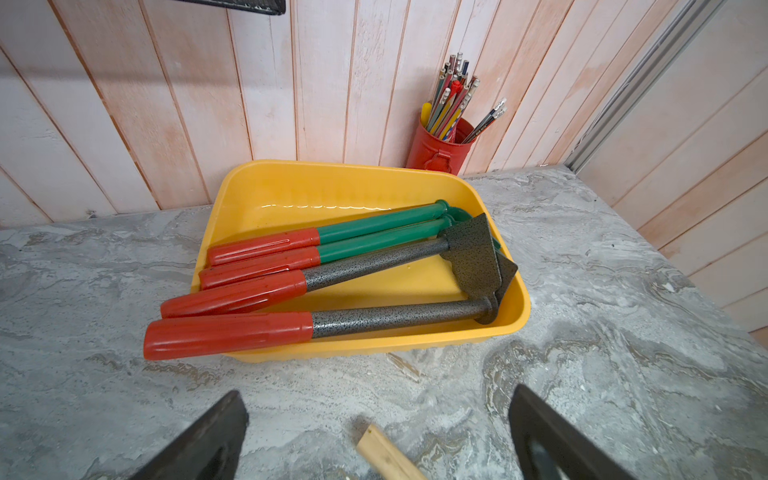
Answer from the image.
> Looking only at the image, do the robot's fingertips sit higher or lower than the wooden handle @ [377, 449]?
higher
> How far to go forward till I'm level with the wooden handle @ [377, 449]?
7.6cm
